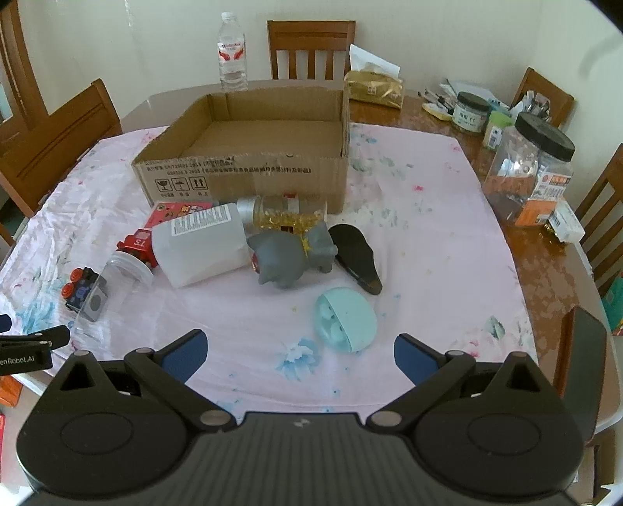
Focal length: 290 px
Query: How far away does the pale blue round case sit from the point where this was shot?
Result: 228 millimeters
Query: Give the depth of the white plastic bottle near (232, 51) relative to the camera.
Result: 473 millimeters
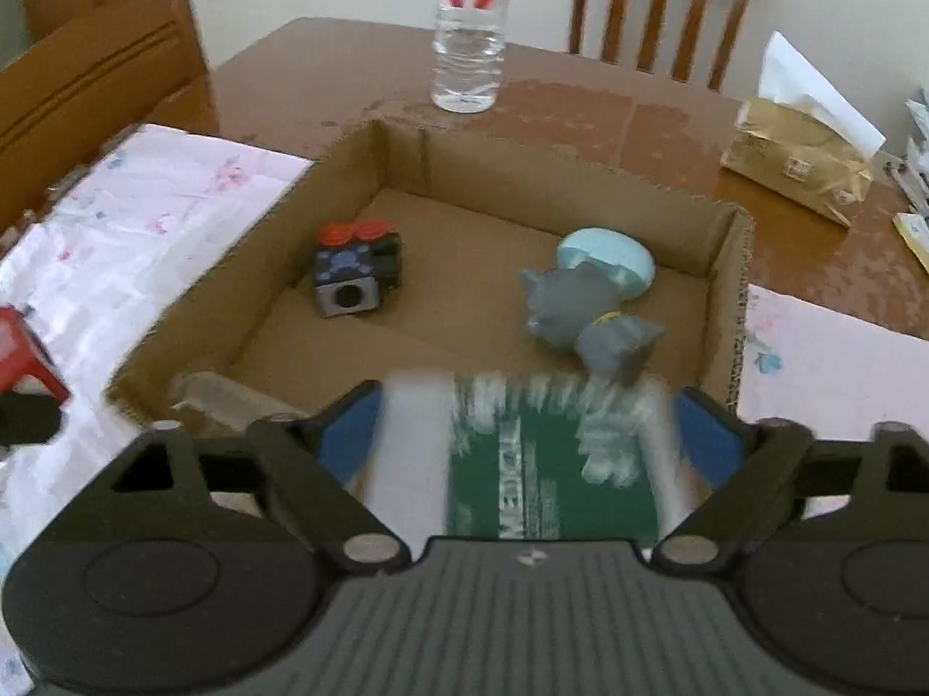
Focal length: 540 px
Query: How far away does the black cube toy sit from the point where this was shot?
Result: 285 millimeters
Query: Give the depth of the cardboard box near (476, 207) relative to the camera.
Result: 368 millimeters
